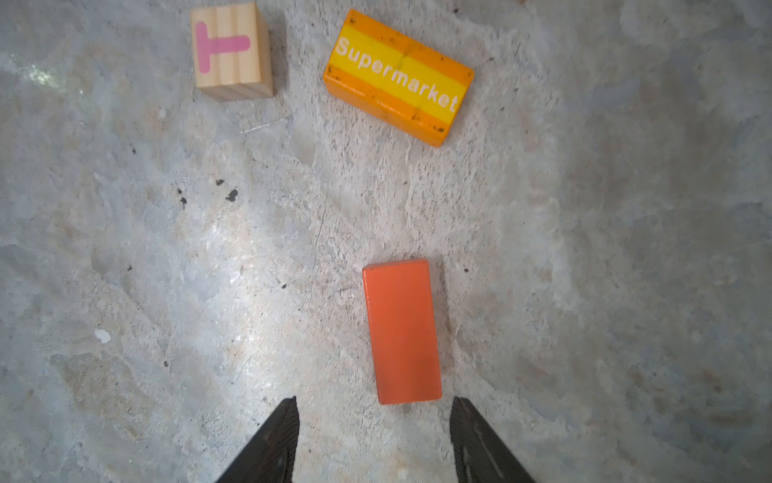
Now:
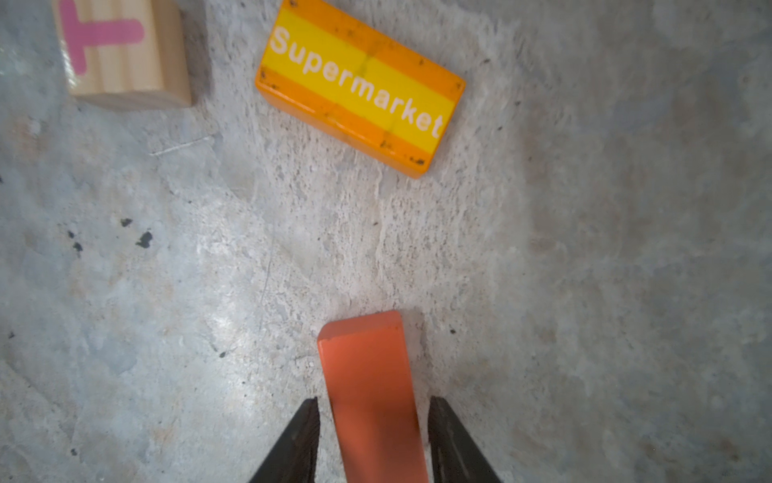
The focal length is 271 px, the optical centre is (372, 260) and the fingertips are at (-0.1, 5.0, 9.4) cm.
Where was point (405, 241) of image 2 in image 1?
[428, 197]
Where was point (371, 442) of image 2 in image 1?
[399, 363]
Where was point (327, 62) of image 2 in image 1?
[374, 60]
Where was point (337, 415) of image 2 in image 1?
[373, 339]
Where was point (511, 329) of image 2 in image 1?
[514, 268]
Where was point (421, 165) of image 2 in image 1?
[441, 132]
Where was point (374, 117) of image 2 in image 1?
[408, 98]
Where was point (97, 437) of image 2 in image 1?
[184, 352]
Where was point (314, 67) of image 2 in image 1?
[366, 63]
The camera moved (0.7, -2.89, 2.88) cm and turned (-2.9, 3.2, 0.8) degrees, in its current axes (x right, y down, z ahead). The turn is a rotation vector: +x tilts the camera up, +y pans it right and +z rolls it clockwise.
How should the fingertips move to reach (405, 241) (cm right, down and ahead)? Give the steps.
In image 1: (428, 197)
Lens distortion: small
Without the rotation = (428, 197) rotated by (2.9, -3.2, -0.8) degrees = (412, 182)
Disparity in y = 182 - 241 = -59 px
Pixels from centre = 182 - 260 = -78 px
Depth = (focal length * move down - pixels from centre * move ahead) / disparity = (271 * (-2.89) - (-78) * 2.88) / (-59) = (-783.19 - (-224.64)) / (-59) = -558.55 / (-59) = 9.5 cm
Right of the camera = (x - centre x) * depth / focal length = (405 - 372) * 9.5 / 271 = 1.2 cm
Down from the camera = (y - centre y) * depth / focal length = (241 - 260) * 9.5 / 271 = -0.7 cm
From the fingertips = (right, down, depth) - fingertips = (1.2, -0.7, 9.5) - (-0.1, 5.0, 9.4) = (1.3, -5.7, 0.1) cm
Between the fingers? no
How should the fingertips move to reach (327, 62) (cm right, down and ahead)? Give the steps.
In image 1: (374, 60)
Lens distortion: small
Without the rotation = (374, 60) rotated by (2.9, -3.2, -0.8) degrees = (356, 38)
Disparity in x = 356 - 327 = 29 px
Pixels from centre = 356 - 372 = -16 px
Depth = (focal length * move right - pixels from centre * move ahead) / disparity = (271 * 0.7 - (-16) * 2.88) / 29 = (189.7 - (-46.08)) / 29 = 235.78 / 29 = 8.1 cm
Right of the camera ≈ -1.4 cm
Down from the camera ≈ -5.6 cm
From the fingertips = (right, down, depth) - fingertips = (-1.4, -5.6, 8.1) - (-0.1, 5.0, 9.4) = (-1.3, -10.6, -1.3) cm
Between the fingers? no
